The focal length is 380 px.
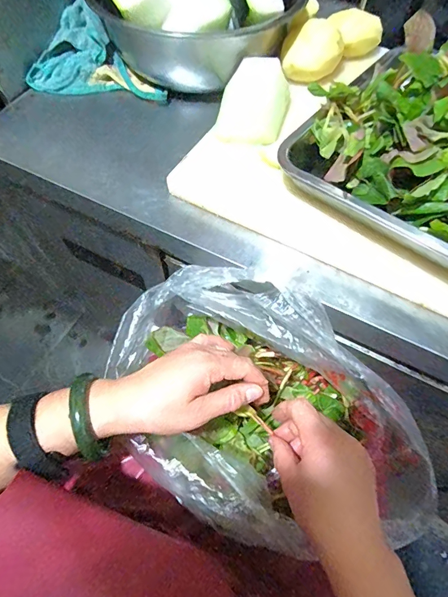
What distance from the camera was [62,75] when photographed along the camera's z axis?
526 millimetres

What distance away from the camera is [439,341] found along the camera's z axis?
0.355 metres

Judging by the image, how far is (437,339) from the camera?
0.356m

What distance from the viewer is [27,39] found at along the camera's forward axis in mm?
509

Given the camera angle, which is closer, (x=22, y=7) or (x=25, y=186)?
(x=22, y=7)

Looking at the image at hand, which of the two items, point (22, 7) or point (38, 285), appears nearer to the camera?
point (22, 7)

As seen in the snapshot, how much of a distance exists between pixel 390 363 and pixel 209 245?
0.233 metres

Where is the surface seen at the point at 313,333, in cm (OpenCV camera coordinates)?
(8.7, 3.4, 36.5)

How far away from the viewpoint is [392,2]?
1.781 feet

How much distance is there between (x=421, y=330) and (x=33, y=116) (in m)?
0.542

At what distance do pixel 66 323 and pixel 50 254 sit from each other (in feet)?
0.736

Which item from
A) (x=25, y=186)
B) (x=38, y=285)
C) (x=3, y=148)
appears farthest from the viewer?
(x=38, y=285)

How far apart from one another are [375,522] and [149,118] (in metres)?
0.514

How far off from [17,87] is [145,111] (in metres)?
0.185

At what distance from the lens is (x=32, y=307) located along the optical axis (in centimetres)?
119.8

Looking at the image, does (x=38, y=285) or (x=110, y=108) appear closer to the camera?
(x=110, y=108)

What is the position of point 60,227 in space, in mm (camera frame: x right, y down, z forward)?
(-480, -208, 1103)

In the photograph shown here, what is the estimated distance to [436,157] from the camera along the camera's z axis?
33.1 cm

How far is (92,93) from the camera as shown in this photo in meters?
0.531

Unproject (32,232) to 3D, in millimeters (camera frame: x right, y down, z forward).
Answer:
(-555, -190, 1088)

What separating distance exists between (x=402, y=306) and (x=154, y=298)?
249 mm

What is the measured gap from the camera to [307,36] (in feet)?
1.536

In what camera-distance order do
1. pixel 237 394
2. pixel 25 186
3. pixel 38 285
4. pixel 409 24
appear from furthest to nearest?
pixel 38 285
pixel 25 186
pixel 409 24
pixel 237 394
